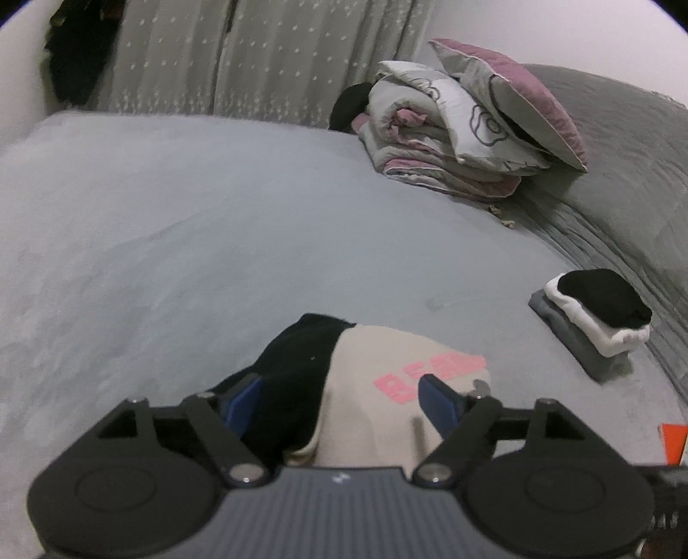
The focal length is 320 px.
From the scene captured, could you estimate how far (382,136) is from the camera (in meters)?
0.854

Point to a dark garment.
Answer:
(78, 56)

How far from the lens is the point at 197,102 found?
1734mm

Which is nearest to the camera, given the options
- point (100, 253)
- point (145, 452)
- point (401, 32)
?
point (145, 452)

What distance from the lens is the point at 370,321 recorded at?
0.335m

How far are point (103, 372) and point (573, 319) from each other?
0.568 meters

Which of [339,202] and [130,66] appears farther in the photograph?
[130,66]

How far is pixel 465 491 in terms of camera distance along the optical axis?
1.99 inches

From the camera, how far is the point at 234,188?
0.523m

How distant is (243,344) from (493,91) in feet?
2.654

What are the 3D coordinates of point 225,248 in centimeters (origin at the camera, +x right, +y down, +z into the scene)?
(-14.1, -6.5, 37.3)

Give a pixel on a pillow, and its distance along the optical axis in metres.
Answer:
[469, 129], 0.721 metres

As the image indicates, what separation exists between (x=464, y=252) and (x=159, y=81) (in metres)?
2.261

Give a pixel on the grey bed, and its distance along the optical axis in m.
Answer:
(194,224), 0.399 m

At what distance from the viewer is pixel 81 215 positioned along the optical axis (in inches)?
13.62

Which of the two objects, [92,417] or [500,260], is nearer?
[92,417]

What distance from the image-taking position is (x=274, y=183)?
0.587 metres

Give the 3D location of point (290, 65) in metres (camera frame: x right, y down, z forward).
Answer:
(-0.341, -1.599, 1.720)

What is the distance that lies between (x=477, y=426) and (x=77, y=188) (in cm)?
65.2

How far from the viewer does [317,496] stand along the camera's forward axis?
0.051 metres
